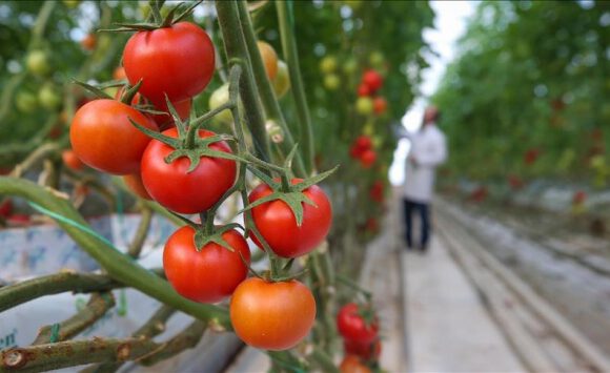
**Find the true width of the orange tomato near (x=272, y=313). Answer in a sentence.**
The orange tomato near (x=272, y=313) is approximately 6.1 cm in width.

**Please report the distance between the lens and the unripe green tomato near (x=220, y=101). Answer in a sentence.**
Looking through the camera, the unripe green tomato near (x=220, y=101) is about 65.4 cm away.

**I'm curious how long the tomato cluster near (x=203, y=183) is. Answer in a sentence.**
The estimated length of the tomato cluster near (x=203, y=183) is 24.2 cm.

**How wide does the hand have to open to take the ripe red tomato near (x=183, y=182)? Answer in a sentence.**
The ripe red tomato near (x=183, y=182) has a width of 6.2 cm.

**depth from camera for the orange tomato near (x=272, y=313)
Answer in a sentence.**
Measured from the camera, the orange tomato near (x=272, y=313) is 50.8 cm away.

